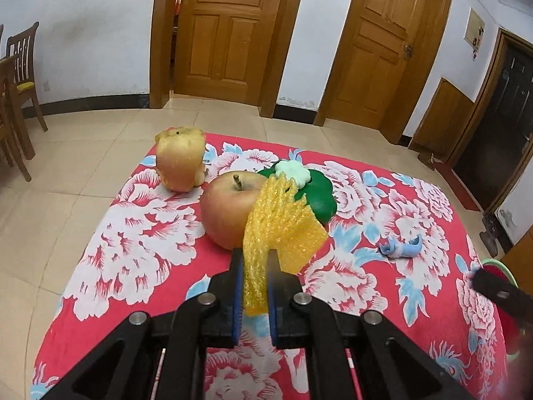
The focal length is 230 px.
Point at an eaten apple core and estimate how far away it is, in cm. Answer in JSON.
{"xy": [180, 164], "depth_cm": 20.3}
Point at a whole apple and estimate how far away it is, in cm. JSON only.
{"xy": [226, 208], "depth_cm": 16.4}
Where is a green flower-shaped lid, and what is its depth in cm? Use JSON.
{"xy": [317, 197], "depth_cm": 23.4}
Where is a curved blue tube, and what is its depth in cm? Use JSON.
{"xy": [400, 248], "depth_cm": 20.9}
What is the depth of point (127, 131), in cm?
129.6
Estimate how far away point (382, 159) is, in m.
1.640
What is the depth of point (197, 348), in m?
0.051
